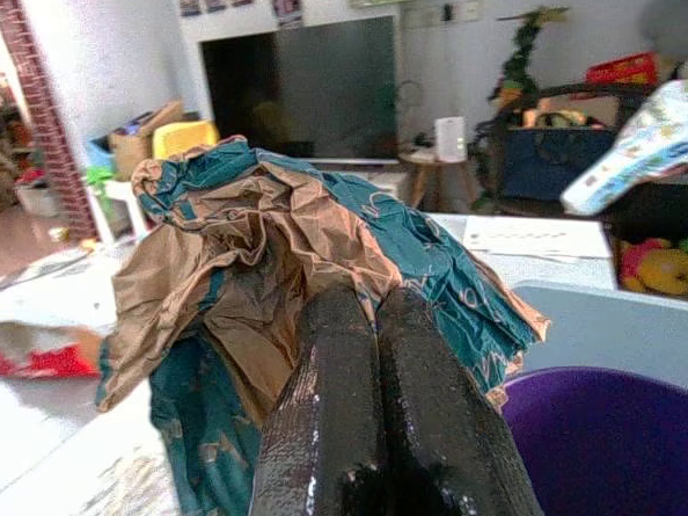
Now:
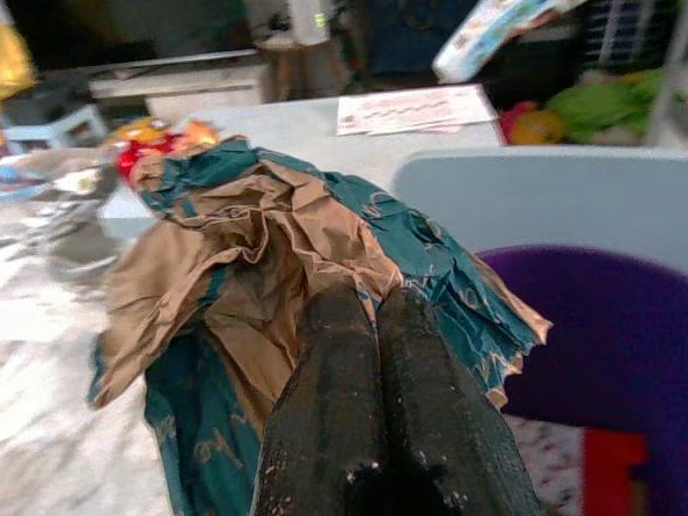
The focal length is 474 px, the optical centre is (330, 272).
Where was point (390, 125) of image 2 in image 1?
[512, 247]
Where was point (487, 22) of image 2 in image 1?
[617, 167]
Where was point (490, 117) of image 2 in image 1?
[606, 254]
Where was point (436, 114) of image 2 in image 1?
[555, 243]
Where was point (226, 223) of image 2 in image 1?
moved
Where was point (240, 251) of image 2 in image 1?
moved
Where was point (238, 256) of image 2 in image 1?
moved
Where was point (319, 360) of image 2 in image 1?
on the gripper
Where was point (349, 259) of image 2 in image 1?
moved
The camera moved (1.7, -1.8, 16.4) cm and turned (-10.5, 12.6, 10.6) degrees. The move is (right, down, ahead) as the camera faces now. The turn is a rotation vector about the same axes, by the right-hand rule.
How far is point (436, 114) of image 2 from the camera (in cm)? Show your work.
Same point in image 1: (555, 243)
Lens distortion: small
Without the rotation = (555, 243) rotated by (10.5, -12.6, -10.6) degrees = (427, 129)
Disparity in y = 129 − 114 = 15 px
Pixels from centre = 129 − 272 = -143 px
Depth = (focal length × move down − pixels from centre × move ahead) / disparity = (474 × (-1.8) − (-143) × 16.4) / 15 = (-853.2 − (-2345.2)) / 15 = 1492 / 15 = 99.5 cm
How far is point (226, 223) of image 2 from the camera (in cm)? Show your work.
Same point in image 1: it moved, so can't triangulate
Depth by eye ≈ 12.6 cm
